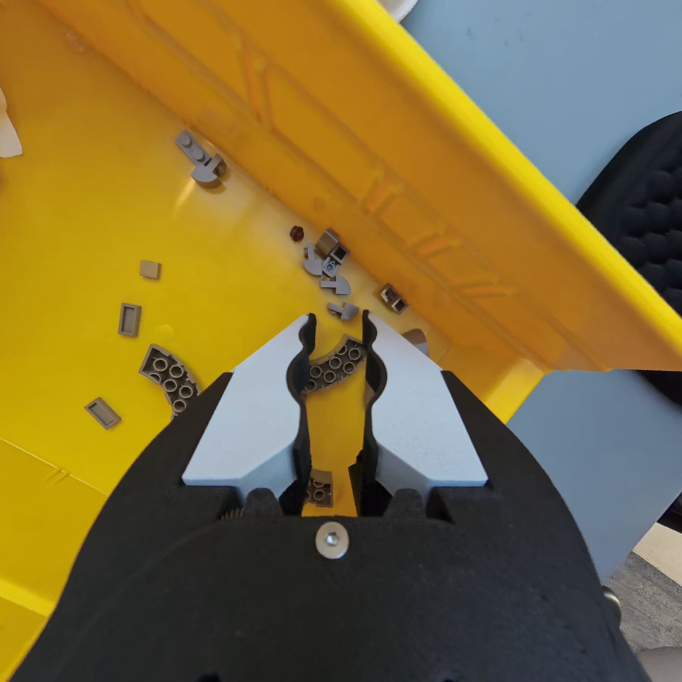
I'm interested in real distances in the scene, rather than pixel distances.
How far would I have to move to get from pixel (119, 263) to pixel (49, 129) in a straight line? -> roughly 2.5 inches
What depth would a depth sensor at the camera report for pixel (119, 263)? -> About 5.5 inches from the camera.
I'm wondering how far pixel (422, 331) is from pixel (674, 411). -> It comes to 7.6 inches.
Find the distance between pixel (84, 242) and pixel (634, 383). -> My estimate is 13.0 inches.
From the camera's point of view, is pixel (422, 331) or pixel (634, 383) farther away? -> Pixel (634, 383) is further away.
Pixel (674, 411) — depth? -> Pixel (674, 411) sits about 7.7 inches away.
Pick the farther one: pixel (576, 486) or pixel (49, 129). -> My answer is pixel (576, 486).
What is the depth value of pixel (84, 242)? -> 5.4 inches.
